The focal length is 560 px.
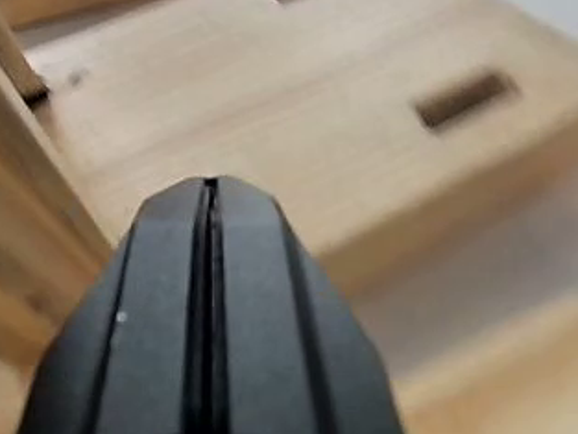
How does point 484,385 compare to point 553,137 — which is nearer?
point 484,385

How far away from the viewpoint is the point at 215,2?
0.710 feet

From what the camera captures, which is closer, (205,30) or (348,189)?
(348,189)

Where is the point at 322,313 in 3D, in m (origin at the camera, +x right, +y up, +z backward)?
(0.004, -0.011, -0.068)

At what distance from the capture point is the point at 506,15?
0.196 m

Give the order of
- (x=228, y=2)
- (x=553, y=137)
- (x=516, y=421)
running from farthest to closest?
(x=228, y=2), (x=553, y=137), (x=516, y=421)

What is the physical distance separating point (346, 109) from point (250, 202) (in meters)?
0.097

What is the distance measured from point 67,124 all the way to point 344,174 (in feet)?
0.306

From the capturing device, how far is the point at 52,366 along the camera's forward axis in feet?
0.205

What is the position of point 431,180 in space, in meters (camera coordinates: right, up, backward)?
(0.038, 0.010, -0.158)

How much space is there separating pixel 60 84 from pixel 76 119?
2.2cm

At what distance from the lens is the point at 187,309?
6.7cm

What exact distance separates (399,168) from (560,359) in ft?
0.191

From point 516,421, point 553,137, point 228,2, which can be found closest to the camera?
point 516,421

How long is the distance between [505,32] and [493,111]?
0.038 metres

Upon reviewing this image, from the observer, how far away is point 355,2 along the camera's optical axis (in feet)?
0.669

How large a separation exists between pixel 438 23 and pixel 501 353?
11.3 centimetres

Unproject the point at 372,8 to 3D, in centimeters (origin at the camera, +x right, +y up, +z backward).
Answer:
(3.0, 7.6, -20.1)

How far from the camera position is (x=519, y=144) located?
16.6 centimetres

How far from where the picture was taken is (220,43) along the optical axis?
0.197 metres

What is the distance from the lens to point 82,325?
0.065m

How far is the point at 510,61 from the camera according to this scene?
0.185 m

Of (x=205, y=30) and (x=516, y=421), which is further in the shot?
(x=205, y=30)
